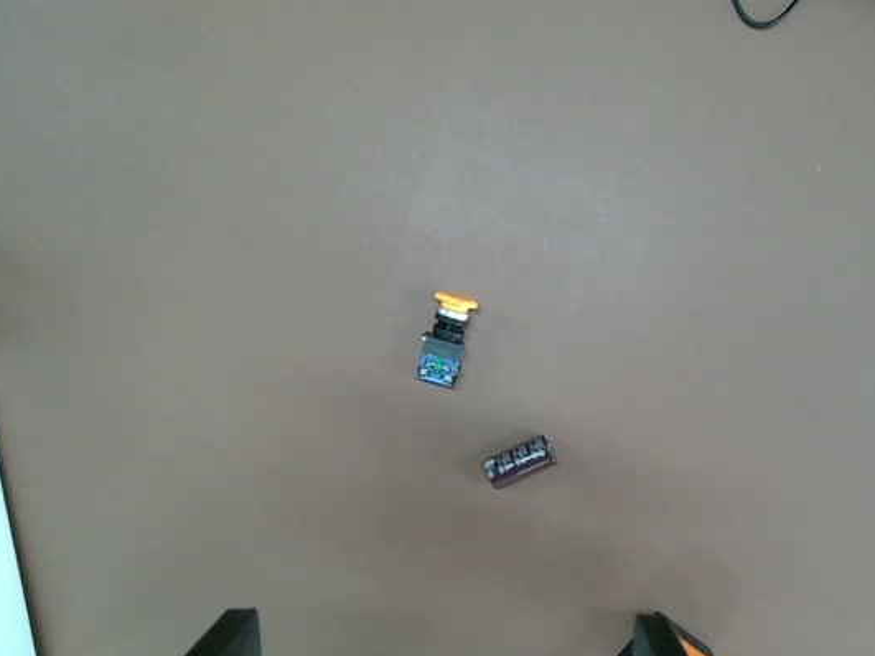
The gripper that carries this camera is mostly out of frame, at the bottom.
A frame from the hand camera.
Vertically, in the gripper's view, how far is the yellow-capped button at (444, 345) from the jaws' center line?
60 millimeters up

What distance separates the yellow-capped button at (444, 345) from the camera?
roughly 560 millimeters

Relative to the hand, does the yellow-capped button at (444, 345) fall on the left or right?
left

